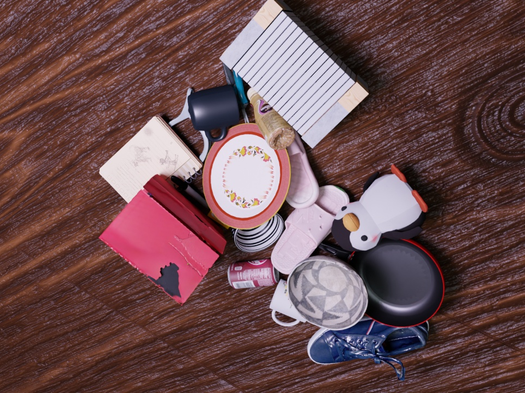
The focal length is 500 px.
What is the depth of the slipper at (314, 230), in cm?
111.3
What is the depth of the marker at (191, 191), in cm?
116.8
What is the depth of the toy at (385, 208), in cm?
104.5
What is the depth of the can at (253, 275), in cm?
120.3
